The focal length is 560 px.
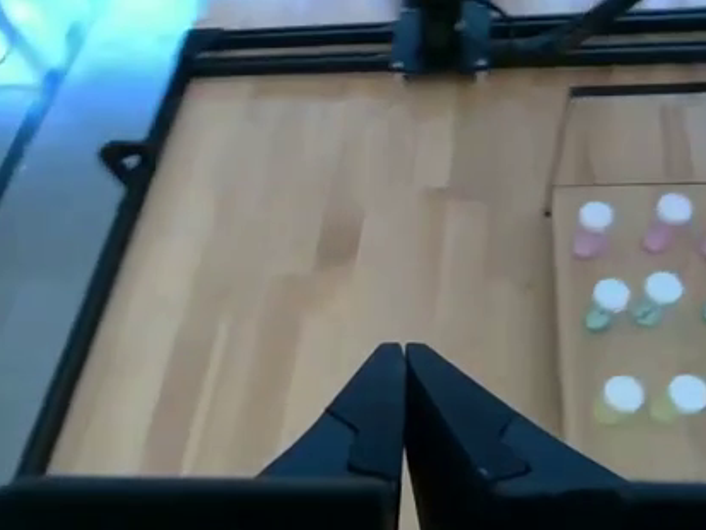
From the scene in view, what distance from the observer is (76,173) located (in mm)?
1967

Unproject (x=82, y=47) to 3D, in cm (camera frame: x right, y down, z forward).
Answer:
(-113.1, -91.2, 231.8)

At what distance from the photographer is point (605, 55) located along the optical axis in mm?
682

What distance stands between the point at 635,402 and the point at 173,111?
67.3 centimetres

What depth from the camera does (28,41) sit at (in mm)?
2403

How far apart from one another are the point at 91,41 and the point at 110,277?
2081 mm

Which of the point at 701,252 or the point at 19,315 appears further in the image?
the point at 19,315

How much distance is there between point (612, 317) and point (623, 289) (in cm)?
5.8

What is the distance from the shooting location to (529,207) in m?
0.61

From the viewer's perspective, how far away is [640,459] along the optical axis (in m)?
0.43

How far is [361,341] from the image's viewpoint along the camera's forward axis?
57.1cm

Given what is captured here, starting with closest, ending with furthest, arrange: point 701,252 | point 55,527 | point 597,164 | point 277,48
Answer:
point 55,527
point 701,252
point 597,164
point 277,48

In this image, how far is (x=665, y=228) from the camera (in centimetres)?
47.5

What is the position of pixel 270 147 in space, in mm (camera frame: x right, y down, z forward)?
(-106, -151, 719)

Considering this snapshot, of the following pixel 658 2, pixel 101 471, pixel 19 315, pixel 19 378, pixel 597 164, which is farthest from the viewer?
pixel 19 315

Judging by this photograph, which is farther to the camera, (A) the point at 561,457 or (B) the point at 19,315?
(B) the point at 19,315

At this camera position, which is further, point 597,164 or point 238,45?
point 238,45

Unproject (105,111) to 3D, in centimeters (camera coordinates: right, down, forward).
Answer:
(-93.7, -57.8, 209.3)

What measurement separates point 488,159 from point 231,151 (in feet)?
1.07

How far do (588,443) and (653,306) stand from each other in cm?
13.3

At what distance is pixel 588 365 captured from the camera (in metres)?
0.48

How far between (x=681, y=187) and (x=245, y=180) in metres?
0.49

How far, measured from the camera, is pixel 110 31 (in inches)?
91.56
